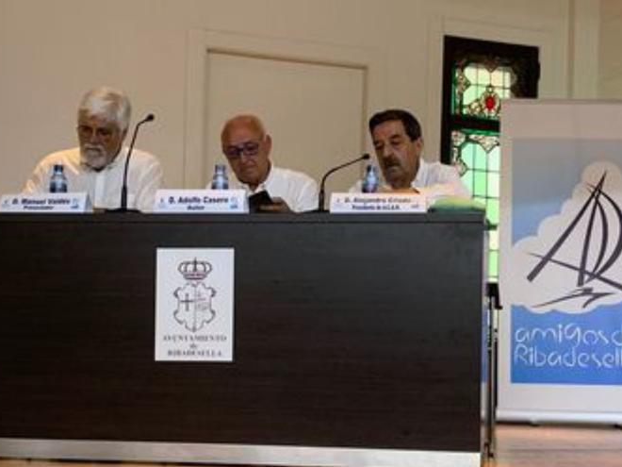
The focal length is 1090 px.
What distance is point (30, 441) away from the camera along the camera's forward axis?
270 cm

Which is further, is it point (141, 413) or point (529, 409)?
point (529, 409)

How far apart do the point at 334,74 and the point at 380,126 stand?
1.52 meters

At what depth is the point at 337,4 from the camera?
5292 millimetres

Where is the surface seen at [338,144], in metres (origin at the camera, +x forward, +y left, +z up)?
(5.30, -0.14, 0.43)

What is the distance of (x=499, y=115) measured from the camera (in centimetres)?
541

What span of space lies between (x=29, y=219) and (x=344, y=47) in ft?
9.24

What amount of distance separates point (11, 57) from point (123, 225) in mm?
2342

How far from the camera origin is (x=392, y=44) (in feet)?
17.6

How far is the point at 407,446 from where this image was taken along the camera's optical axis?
258 centimetres

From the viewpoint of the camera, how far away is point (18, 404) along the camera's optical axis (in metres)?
2.72

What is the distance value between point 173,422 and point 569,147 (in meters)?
2.87

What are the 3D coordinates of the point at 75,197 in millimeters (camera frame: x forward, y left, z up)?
(2760, 594, 91)

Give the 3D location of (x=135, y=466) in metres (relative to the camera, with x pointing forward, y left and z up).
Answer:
(2.66, 0.43, -0.57)

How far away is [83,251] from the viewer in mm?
2733

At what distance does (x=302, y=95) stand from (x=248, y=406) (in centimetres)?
282

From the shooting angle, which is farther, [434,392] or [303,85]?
[303,85]

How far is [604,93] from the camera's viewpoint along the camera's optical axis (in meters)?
5.64

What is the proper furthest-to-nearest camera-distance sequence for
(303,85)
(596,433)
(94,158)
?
(303,85) → (596,433) → (94,158)

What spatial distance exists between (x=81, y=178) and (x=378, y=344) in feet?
5.12

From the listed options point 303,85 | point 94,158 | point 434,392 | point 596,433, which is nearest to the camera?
point 434,392

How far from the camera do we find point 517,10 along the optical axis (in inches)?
221

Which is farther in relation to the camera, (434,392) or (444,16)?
(444,16)
